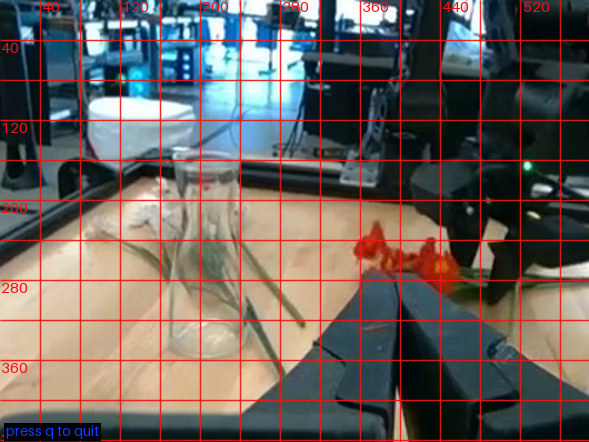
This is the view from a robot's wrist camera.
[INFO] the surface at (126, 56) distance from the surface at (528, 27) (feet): 15.2
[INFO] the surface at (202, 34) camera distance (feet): 15.9
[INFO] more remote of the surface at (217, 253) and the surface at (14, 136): surface at (14, 136)
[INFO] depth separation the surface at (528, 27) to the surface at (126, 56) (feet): 13.8
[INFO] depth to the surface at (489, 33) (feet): 1.4
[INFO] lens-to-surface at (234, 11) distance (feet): 15.8
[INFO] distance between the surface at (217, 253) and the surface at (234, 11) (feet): 15.8
